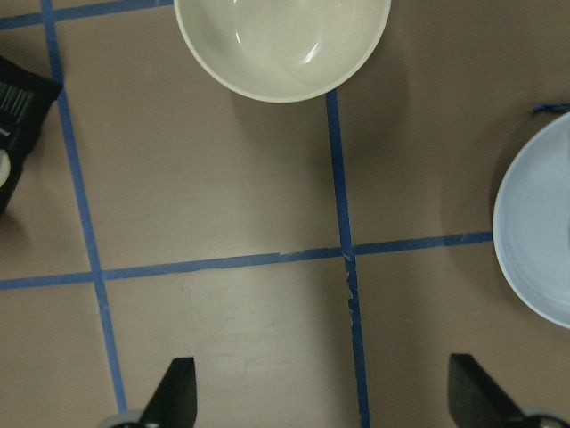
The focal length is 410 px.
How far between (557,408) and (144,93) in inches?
19.13

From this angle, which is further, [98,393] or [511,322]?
[98,393]

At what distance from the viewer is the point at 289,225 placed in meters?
0.378

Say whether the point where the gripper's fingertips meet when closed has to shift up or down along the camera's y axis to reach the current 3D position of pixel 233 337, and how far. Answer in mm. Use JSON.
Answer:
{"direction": "down", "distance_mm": 59}

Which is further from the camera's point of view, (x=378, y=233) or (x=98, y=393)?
(x=98, y=393)

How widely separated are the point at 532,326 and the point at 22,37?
1.741 ft

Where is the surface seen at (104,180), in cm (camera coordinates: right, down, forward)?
(-16.7, -3.2, 37.9)

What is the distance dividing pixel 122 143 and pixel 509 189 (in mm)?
340

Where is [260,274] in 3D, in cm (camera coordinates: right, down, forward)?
(-2.5, 5.5, 38.6)

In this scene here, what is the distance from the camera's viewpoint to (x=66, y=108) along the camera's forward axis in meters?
0.370

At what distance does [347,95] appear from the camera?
358 mm

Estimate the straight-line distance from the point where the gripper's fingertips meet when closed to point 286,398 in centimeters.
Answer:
27.3

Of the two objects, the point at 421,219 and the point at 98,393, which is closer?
the point at 421,219

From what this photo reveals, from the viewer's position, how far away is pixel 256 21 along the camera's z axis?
1.119 ft

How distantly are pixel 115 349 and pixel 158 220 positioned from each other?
0.137 meters

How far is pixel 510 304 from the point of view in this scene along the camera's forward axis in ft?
1.251

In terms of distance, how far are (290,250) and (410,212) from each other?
0.113 meters

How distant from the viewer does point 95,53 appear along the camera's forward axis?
0.362 meters

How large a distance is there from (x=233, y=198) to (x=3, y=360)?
0.287 meters

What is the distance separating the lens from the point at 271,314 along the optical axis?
1.284ft

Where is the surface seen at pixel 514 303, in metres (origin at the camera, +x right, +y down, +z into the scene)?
(0.210, 0.081, 0.381)

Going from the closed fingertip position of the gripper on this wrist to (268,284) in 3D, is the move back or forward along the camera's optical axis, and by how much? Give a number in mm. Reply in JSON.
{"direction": "forward", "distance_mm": 227}

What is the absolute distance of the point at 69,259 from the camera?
0.391 metres

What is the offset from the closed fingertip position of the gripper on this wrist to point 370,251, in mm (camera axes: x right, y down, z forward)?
(64, -25, 218)

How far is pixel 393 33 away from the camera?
0.348 metres
